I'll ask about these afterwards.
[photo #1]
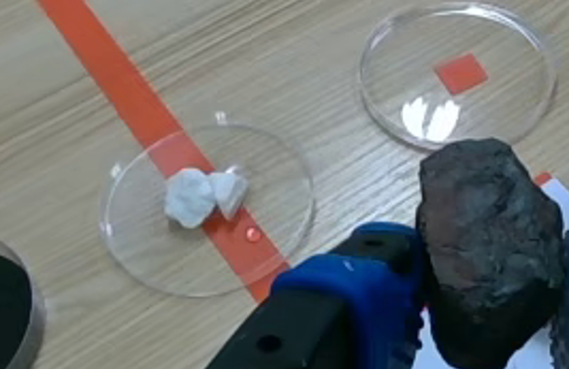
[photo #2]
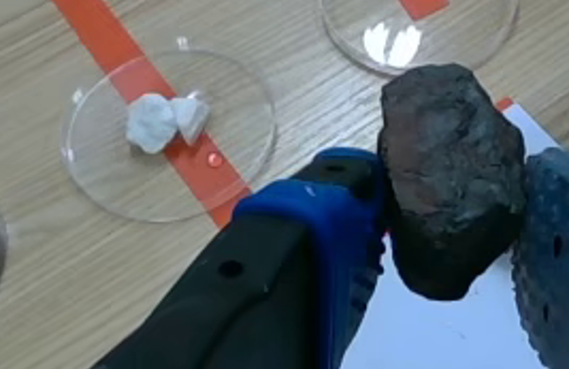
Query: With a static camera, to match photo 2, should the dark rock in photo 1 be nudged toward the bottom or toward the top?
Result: toward the top
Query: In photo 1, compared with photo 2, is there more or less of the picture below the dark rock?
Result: less
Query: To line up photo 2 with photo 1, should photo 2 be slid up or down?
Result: down
